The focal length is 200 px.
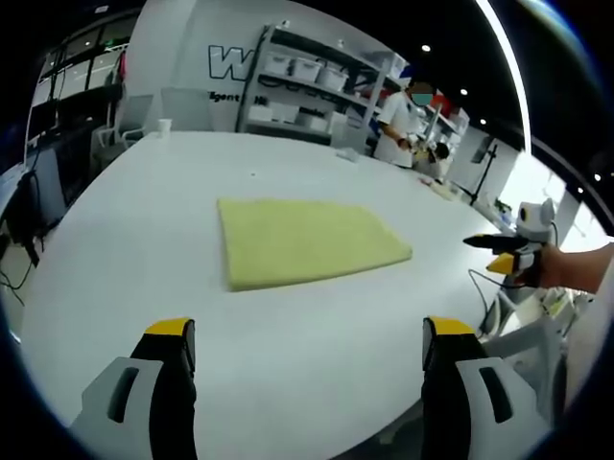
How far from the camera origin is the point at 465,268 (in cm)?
45.0

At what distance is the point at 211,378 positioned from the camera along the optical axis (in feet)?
0.453

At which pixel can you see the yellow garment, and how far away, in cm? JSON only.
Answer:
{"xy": [307, 241], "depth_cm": 34.7}

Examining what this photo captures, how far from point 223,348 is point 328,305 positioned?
0.145m

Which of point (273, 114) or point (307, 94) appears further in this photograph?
point (307, 94)

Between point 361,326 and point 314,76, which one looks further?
point 314,76

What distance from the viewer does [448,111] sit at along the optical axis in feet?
11.017

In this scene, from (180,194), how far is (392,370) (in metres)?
0.480

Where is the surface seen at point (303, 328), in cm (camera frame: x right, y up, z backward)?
(-0.9, -11.5, -21.8)

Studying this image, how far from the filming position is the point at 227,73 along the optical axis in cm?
178.7

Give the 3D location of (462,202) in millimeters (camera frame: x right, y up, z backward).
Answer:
(1312, 235, -1395)

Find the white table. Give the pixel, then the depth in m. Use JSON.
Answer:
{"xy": [144, 211], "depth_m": 0.285}

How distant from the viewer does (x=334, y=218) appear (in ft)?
1.438

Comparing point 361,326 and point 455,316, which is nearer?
point 361,326

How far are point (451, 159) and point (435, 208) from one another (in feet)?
14.355

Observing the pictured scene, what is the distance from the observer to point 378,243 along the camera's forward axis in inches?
15.99

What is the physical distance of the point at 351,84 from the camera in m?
2.483

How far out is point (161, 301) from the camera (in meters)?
0.181

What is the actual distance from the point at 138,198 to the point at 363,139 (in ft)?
8.089
